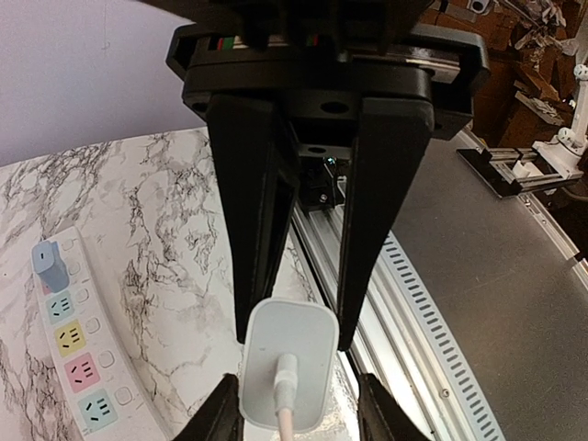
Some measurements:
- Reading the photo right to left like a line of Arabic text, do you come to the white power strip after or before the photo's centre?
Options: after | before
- after
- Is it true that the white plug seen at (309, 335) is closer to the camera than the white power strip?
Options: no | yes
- yes
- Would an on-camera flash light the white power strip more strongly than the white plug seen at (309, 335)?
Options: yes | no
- no
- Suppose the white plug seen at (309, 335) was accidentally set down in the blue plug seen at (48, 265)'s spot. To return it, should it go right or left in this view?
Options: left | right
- right
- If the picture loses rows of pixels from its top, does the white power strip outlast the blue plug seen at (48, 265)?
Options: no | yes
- yes
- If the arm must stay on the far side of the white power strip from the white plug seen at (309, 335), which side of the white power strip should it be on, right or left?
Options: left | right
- left
